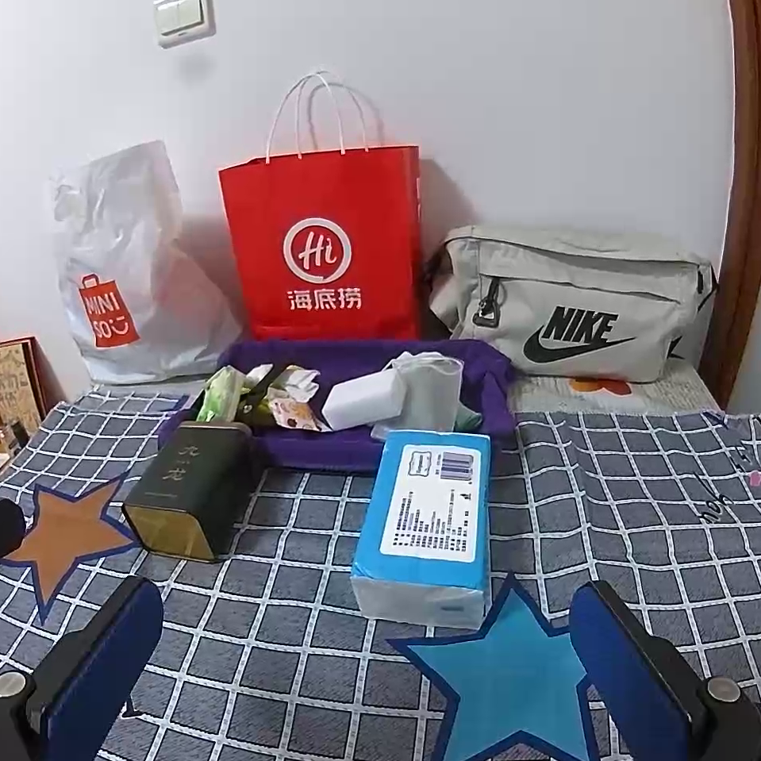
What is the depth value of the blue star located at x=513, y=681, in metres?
approx. 0.288 m
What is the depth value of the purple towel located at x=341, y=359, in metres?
approx. 0.616 m
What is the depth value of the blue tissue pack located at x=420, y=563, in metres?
approx. 0.314 m
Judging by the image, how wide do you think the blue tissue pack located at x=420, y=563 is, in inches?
approx. 3.5 in
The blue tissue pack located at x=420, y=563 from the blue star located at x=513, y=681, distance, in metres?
approx. 0.104 m
